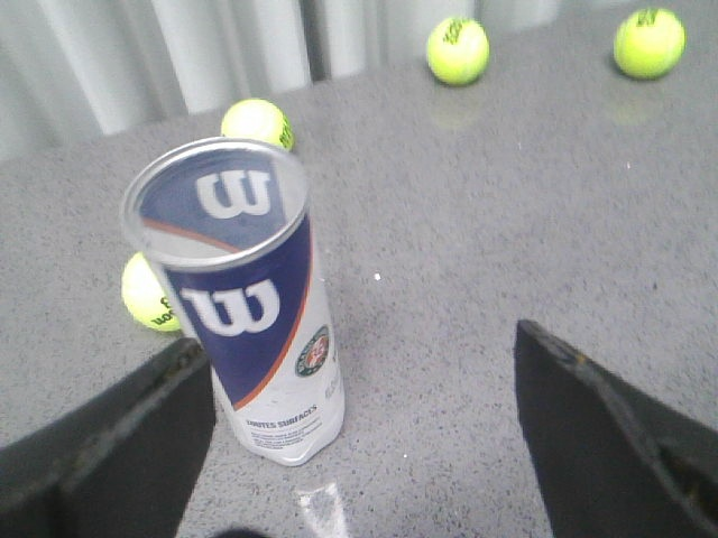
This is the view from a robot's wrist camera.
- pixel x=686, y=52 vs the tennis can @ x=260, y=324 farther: Pixel x=686, y=52
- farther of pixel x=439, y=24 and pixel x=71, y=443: Pixel x=439, y=24
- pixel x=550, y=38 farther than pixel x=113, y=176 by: 13 cm
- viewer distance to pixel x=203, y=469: 35 cm
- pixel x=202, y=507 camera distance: 34 cm
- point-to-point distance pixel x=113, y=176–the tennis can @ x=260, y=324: 39 cm
